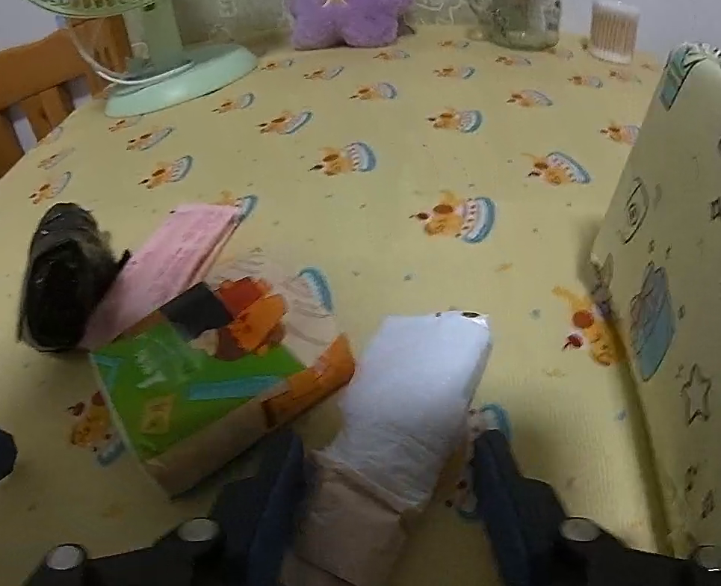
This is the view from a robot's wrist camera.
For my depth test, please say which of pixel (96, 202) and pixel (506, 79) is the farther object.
Pixel (506, 79).
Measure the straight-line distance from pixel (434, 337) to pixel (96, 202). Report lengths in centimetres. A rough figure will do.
About 25 cm, straight-line.
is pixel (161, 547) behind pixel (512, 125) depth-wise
nope
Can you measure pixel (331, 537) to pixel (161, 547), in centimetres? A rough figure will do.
Roughly 4 cm.
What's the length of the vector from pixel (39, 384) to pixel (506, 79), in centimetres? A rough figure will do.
I'd say 39 cm.
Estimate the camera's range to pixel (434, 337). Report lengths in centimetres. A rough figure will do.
Around 13 cm.
